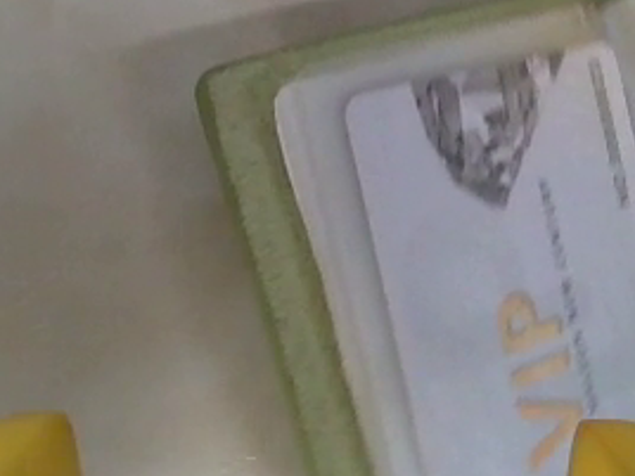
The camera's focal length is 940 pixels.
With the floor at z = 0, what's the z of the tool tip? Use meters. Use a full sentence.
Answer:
To bring its tips level with the floor, the hand must descend 0.050 m.
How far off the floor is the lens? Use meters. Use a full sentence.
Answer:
The lens's height over the floor is 0.140 m.
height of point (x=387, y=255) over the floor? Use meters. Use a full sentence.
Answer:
Point (x=387, y=255) is 0.016 m above the floor.
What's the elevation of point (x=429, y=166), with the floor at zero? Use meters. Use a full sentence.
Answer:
Point (x=429, y=166) is 0.016 m above the floor.
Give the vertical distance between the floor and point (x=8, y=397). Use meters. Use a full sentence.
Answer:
Point (x=8, y=397) is 0.000 m above the floor.
